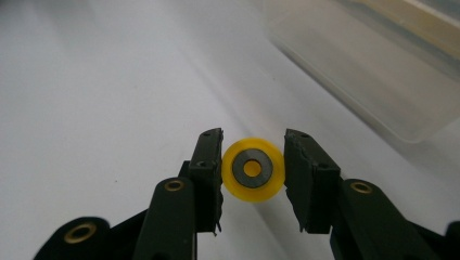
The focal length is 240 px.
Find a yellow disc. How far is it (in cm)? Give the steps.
Pixel: (257, 194)
Edges: (253, 138), (253, 202)
Span in the image = 202 - 138 = 64 px
Real span ~ 2.4 cm
Distance from the camera = focal length * real span / span in the image = 240 * 2.4 / 64 = 9.0 cm
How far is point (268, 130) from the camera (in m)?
0.152
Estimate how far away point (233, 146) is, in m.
0.090
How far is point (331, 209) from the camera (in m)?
0.071
